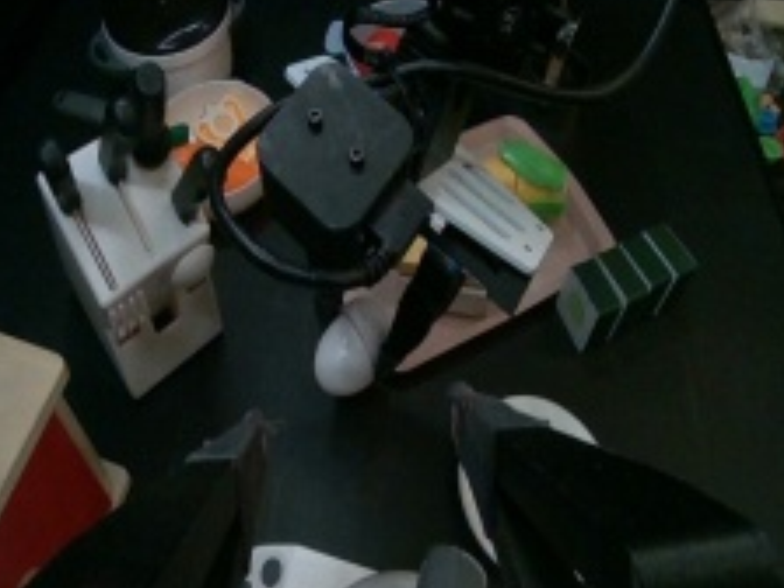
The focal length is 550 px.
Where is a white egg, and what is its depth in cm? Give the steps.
Pixel: (348, 351)
Edge pixels: (324, 337), (375, 352)
Apparent size = √((375 − 324)² + (352 − 337)²) = 53 px
True size ≈ 3.5 cm
Distance from the camera = focal length × true size ÷ apparent size = 550 × 3.5 ÷ 53 = 36.3 cm
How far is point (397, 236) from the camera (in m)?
0.217
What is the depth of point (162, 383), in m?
0.423
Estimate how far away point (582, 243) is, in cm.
48.4
